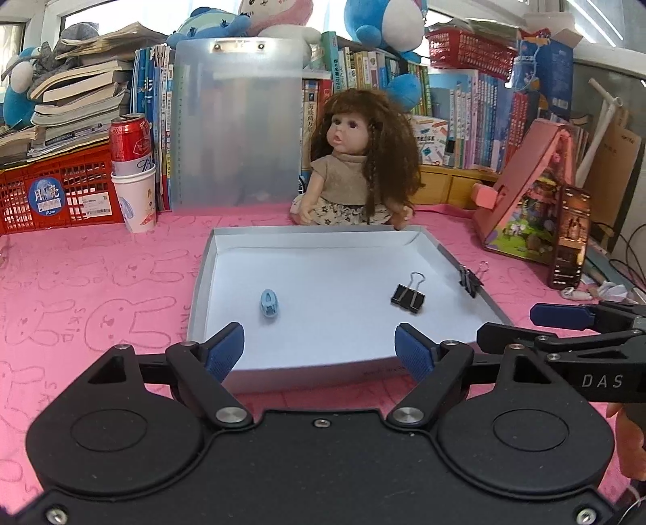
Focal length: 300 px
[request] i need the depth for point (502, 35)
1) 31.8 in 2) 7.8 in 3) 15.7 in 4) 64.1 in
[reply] 3
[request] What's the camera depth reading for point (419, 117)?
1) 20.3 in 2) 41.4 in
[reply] 1
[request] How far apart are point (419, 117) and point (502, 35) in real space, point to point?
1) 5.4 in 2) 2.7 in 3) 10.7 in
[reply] 3
